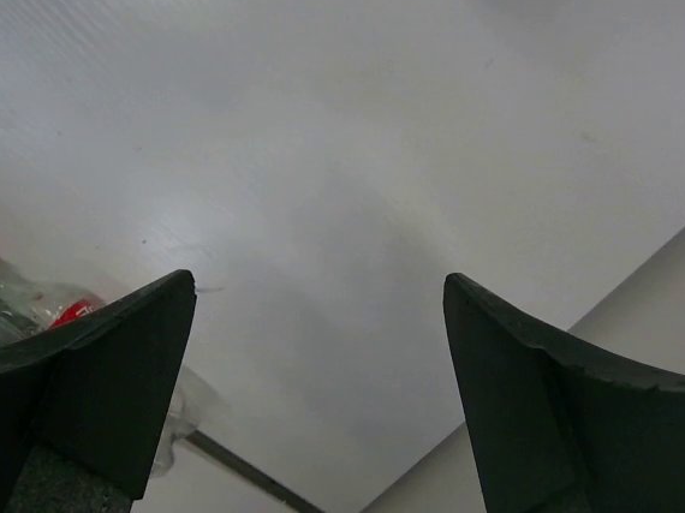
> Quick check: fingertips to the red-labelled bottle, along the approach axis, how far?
The red-labelled bottle is 47 mm ahead.
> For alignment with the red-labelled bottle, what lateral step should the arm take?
179 mm left to line up with the red-labelled bottle.
